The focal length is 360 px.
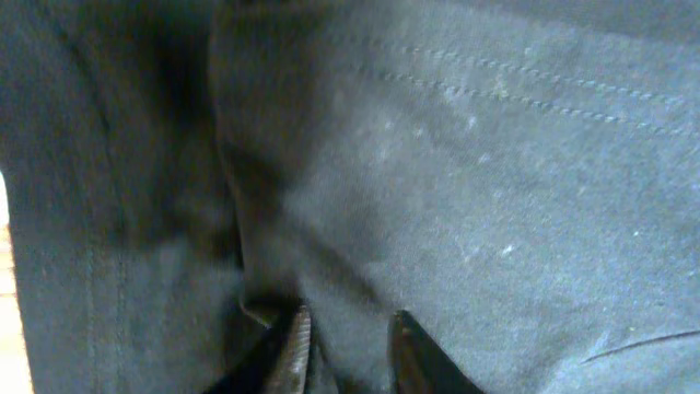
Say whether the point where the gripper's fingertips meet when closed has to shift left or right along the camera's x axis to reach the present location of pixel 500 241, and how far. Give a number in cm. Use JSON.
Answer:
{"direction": "right", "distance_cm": 4.9}

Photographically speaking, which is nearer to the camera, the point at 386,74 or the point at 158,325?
the point at 386,74

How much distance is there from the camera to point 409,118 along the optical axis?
0.296 feet

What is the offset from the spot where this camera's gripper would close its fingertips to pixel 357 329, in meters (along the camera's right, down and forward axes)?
(0.003, 0.009, 0.021)

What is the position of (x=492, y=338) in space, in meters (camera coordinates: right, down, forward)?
(0.049, 0.049, 0.122)

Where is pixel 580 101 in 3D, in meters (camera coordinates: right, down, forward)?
(0.063, -0.027, 0.098)

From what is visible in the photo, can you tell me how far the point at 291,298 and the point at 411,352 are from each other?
5.0 cm

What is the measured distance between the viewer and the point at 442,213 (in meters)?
0.10

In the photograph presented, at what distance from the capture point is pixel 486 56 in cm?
9.1

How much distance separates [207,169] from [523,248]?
9.9 centimetres

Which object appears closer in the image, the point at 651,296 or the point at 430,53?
the point at 430,53

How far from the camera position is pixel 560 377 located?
0.13m

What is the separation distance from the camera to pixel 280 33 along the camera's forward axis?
0.08 m

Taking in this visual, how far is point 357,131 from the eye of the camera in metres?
0.09

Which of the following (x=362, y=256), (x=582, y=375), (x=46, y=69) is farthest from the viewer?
(x=582, y=375)

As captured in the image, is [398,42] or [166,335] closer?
[398,42]

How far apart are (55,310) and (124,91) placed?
0.236 ft

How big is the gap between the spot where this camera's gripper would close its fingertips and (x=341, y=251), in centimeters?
2.0

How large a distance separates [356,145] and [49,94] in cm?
7.0

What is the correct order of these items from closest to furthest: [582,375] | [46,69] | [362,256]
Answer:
[46,69], [362,256], [582,375]

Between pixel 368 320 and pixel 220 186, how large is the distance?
0.06 meters

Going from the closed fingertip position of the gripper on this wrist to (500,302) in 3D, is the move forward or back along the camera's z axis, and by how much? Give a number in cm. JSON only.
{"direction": "forward", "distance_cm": 2.4}

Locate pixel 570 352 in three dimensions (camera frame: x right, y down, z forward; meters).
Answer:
(0.080, 0.057, 0.129)

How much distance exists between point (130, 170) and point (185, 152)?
0.046ft

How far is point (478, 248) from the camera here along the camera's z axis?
0.11m

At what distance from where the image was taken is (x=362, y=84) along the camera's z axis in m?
0.09

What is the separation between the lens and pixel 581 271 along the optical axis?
119 mm
